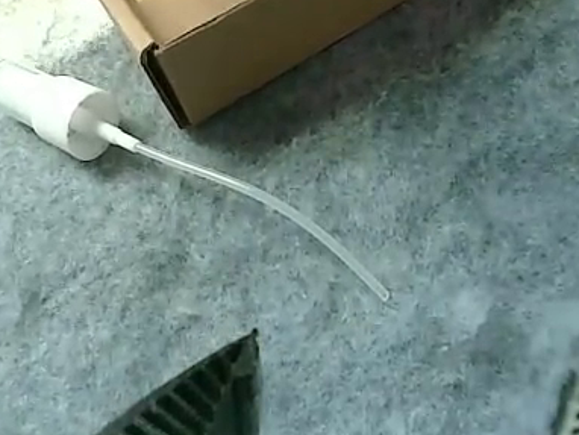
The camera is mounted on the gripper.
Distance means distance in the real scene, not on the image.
The straight-line distance between point (385,214) and point (482,176) is 3.1 centimetres.
Measured in 3D, the distance from point (76,8) to point (526,31) is 15.4 centimetres.
The z-distance from the camera to point (491,284) is 19.3 centimetres.
Of the two, point (76,8) and point (385,214), the one nearest the camera is point (385,214).
Measured from the camera, point (262,112) is 22.3 centimetres away.
In terms of distance to the camera, between point (516,309) and point (526,31) the larger belongs to point (526,31).
A straight line from point (516,309) to point (491,284) would be 1.0 centimetres long.
In camera coordinates, point (482,176) has a depth of 20.5 centimetres.
